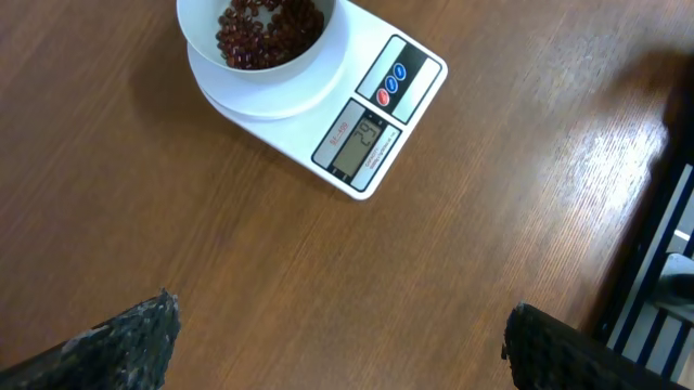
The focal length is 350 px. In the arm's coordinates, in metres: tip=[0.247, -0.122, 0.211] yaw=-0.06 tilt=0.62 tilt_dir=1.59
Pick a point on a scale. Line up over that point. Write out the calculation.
Scale: at (374, 114)
Where the gripper would land: (359, 272)
Gap right in the picture ≈ 0.013 m
Gap up in the picture ≈ 0.140 m
Picture right, in the arm's axes = (cos(yaw), sin(yaw)) = (cos(-0.06), sin(-0.06)) = (0.998, -0.060)
Picture up, in the arm's axes = (-sin(yaw), cos(yaw)) = (0.060, 0.998)
Move = gap right * picture right + gap up * picture up = 0.013 * (0.998, -0.060) + 0.140 * (0.060, 0.998) = (0.021, 0.139) m
New position = tip + move = (0.247, -0.122) + (0.021, 0.139) = (0.268, 0.017) m
Distance to move = sqrt(0.021^2 + 0.139^2) = 0.141 m
Lined up to begin with (within 0.02 m)? 0.141 >= 0.02, so no
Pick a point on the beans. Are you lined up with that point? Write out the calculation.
Beans: at (259, 25)
Where the gripper would land: (359, 272)
Gap right in the picture ≈ -0.087 m
Gap up in the picture ≈ 0.208 m
Picture right, in the arm's axes = (cos(yaw), sin(yaw)) = (cos(-0.06), sin(-0.06)) = (0.998, -0.060)
Picture up, in the arm's axes = (-sin(yaw), cos(yaw)) = (0.060, 0.998)
Move = gap right * picture right + gap up * picture up = -0.087 * (0.998, -0.060) + 0.208 * (0.060, 0.998) = (-0.074, 0.213) m
New position = tip + move = (0.247, -0.122) + (-0.074, 0.213) = (0.173, 0.091) m
Distance to move = sqrt((-0.074)^2 + 0.213^2) = 0.225 m
Lined up (within 0.02 m)? 0.225 >= 0.02, so no
